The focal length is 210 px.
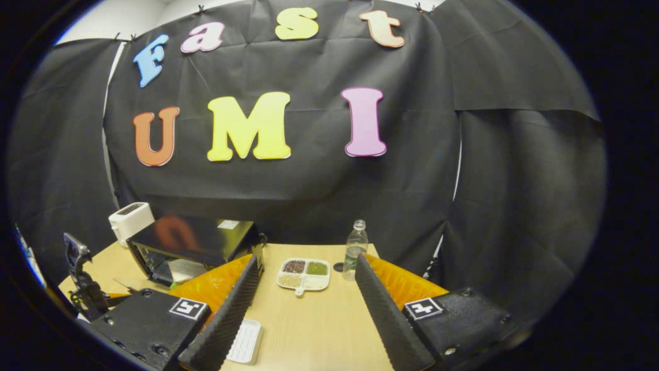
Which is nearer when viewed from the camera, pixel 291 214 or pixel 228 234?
pixel 228 234

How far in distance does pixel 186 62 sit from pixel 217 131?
445 millimetres

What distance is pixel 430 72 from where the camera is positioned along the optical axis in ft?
2.205

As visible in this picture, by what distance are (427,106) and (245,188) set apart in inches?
33.25

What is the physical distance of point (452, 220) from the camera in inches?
31.64

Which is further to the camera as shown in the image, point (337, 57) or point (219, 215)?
point (219, 215)

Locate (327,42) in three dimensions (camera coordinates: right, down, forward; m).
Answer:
(0.016, -0.660, 0.633)

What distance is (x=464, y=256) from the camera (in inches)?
26.98

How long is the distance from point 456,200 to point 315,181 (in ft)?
2.101

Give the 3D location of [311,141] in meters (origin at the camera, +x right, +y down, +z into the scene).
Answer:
(-0.065, -0.185, 0.733)

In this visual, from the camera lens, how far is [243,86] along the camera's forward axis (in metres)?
0.662

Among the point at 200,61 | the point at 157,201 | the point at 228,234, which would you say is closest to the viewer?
the point at 228,234

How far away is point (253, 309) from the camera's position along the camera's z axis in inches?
15.57

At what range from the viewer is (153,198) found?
724mm

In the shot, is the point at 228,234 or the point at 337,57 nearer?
the point at 228,234

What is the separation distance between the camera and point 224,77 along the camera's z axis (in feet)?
2.092

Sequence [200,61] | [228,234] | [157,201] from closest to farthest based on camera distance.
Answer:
1. [228,234]
2. [200,61]
3. [157,201]

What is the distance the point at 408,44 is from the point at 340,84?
16.45 inches

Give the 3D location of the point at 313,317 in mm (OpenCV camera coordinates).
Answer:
(-25, 361, 389)

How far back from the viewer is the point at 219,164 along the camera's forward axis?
72.7 centimetres

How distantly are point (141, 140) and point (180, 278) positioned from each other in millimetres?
798

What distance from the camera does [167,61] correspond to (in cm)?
54.4

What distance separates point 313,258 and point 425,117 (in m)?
0.747
